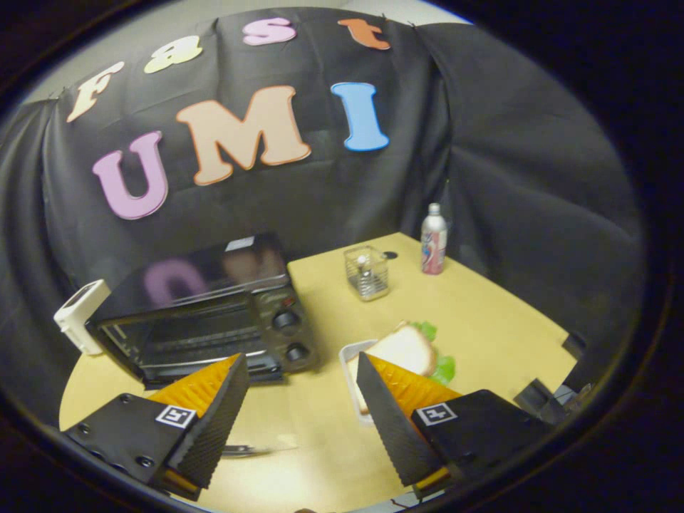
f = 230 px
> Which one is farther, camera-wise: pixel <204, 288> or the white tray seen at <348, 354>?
the white tray seen at <348, 354>
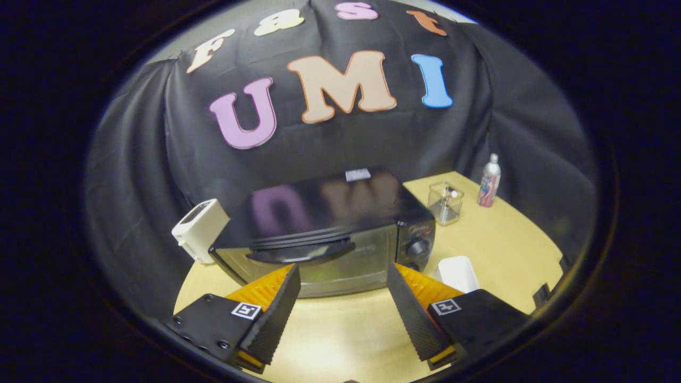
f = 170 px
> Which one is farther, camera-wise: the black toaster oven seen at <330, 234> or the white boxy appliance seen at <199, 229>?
the white boxy appliance
